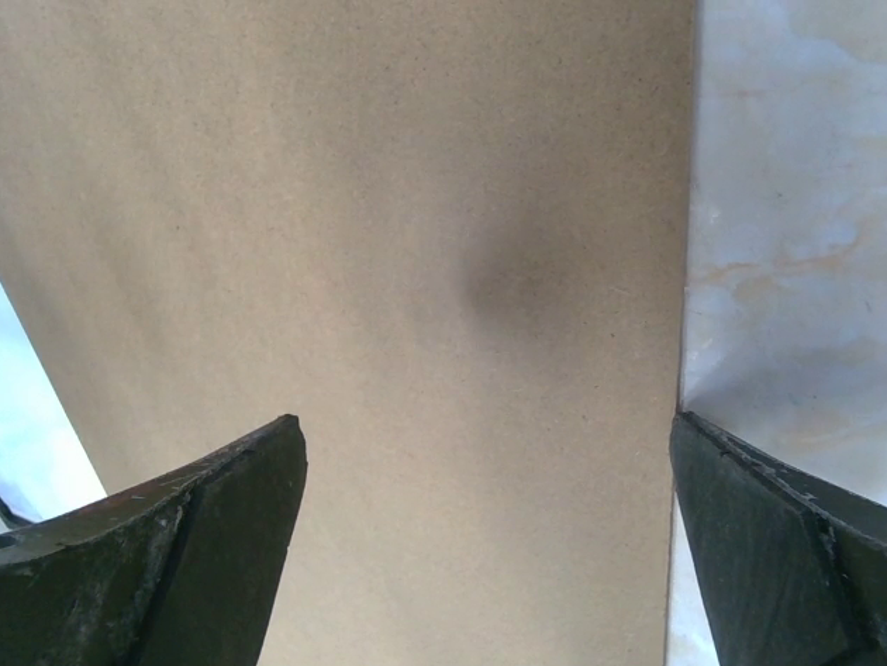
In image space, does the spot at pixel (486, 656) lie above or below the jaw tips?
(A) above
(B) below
(B) below
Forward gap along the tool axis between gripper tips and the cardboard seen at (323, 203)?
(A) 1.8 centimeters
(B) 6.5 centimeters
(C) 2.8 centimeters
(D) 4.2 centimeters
(B) 6.5 centimeters
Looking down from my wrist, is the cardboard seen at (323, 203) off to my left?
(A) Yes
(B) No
(A) Yes
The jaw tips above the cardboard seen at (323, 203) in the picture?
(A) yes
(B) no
(B) no
